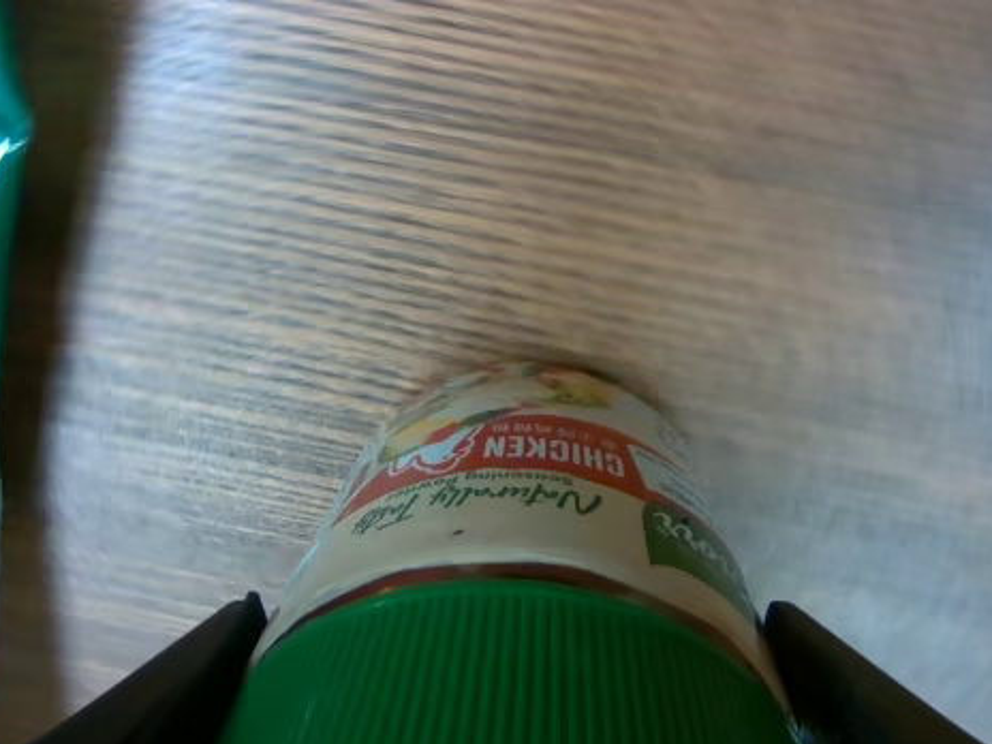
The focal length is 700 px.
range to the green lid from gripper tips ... 4cm
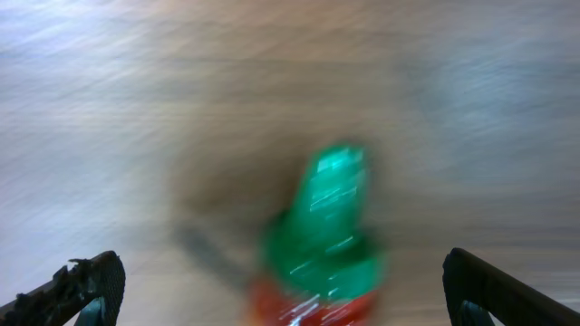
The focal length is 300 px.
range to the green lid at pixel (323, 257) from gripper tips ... 2cm
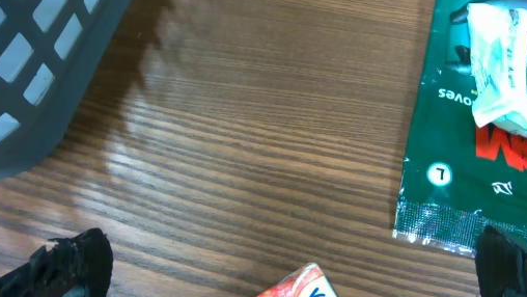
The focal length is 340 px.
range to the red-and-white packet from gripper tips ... 9cm
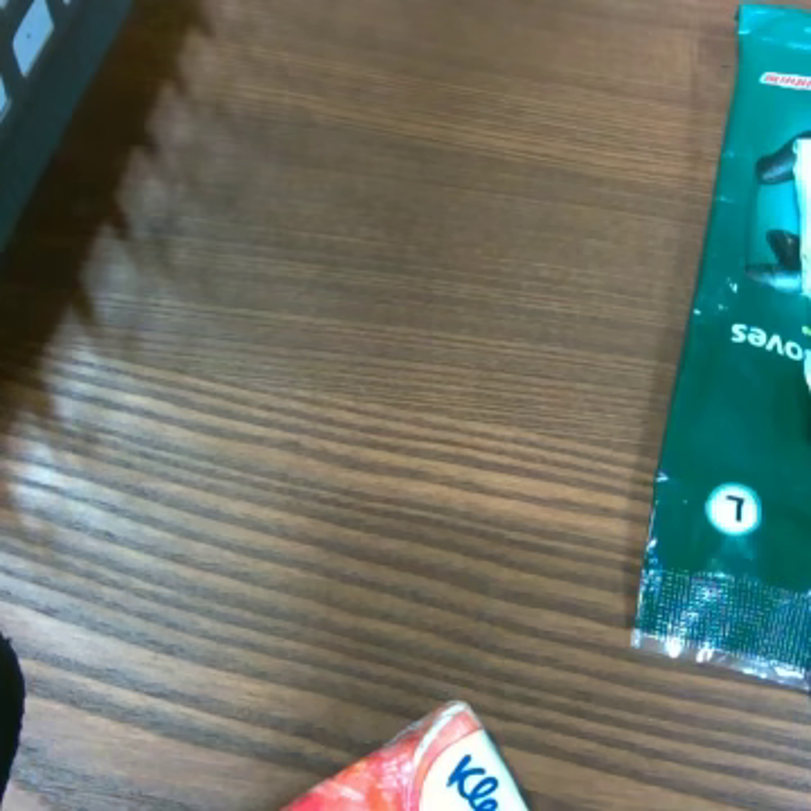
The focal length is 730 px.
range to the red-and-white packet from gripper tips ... 10cm
